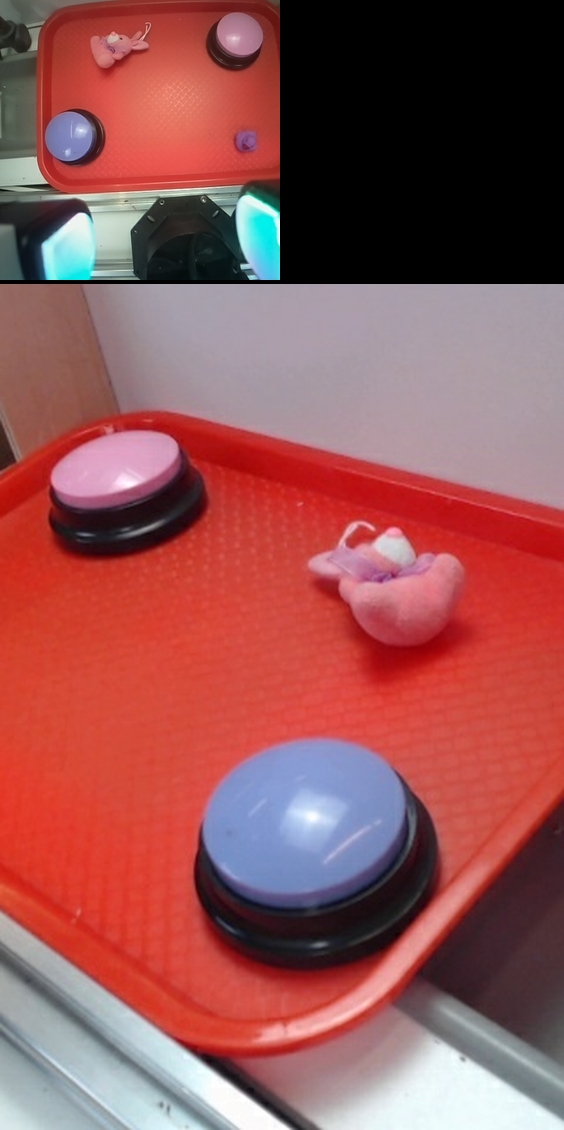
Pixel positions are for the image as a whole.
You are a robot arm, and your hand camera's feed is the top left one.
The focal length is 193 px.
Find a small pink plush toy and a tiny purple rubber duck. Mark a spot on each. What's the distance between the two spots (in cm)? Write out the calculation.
Small pink plush toy: at (115, 46), depth ≈ 27.5 cm
Tiny purple rubber duck: at (246, 140), depth ≈ 28.0 cm
Difference in the image plane ≈ 23.6 cm
Depth difference = 28.0 - 27.5 = 0.5 cm
Straight-line distance = √(difference in the image plane² + depth difference²) = √(23.6² + 0.5²) = 23.6 cm
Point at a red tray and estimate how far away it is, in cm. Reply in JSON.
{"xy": [177, 110], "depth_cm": 29.8}
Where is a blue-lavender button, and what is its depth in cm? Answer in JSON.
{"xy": [72, 138], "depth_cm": 25.6}
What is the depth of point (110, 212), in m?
0.284
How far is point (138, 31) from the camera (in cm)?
30.4
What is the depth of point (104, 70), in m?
0.298
